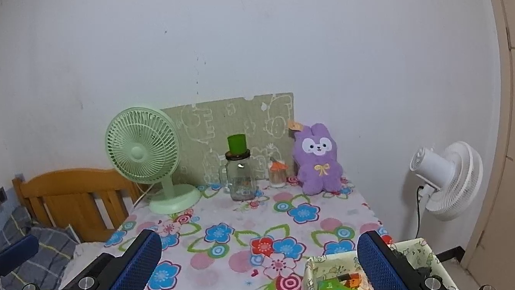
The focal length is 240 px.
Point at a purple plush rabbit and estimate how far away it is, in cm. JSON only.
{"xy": [317, 159], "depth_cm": 66.5}
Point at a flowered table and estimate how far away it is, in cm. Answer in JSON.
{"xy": [245, 247], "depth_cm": 49.0}
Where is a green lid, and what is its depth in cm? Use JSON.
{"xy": [236, 144], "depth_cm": 64.1}
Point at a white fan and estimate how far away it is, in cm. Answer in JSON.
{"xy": [449, 178], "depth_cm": 60.0}
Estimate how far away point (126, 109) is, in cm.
51.3
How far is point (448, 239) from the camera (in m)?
0.97
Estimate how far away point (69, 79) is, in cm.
66.6
